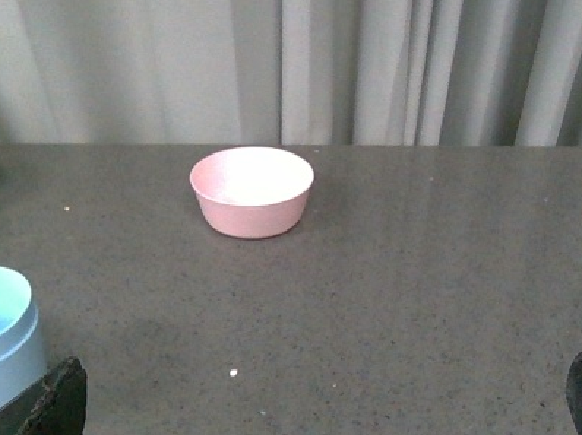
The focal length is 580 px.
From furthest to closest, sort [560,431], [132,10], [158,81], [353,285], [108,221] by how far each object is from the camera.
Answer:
1. [158,81]
2. [132,10]
3. [108,221]
4. [353,285]
5. [560,431]

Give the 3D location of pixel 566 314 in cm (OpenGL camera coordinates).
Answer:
(22.2, -7.9, -47.0)

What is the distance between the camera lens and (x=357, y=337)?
0.443 metres

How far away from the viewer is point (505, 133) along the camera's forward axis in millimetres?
774

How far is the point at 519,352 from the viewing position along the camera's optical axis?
0.432 metres

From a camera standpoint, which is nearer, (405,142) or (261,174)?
(261,174)

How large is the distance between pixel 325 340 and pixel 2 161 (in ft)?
1.617

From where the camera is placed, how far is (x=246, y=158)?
626 mm

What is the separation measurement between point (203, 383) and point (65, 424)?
32.6 cm

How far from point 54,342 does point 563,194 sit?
1.770 ft

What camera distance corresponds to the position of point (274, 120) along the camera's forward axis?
0.737m

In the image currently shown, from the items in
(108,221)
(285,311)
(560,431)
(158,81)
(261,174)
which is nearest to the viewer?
(560,431)

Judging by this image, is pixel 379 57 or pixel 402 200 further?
pixel 379 57

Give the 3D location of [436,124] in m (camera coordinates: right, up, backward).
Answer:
(0.181, 0.115, -0.734)

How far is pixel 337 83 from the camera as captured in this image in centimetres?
71.7

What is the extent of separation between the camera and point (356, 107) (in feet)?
2.409

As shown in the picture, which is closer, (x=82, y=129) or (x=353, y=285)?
(x=353, y=285)

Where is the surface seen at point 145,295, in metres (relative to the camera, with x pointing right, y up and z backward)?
(-0.122, -0.066, -0.484)

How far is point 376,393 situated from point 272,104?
429mm

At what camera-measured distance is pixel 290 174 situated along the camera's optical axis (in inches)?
23.98

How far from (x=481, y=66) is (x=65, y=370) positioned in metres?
0.702

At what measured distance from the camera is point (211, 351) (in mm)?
428

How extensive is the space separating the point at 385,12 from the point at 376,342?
0.387 meters
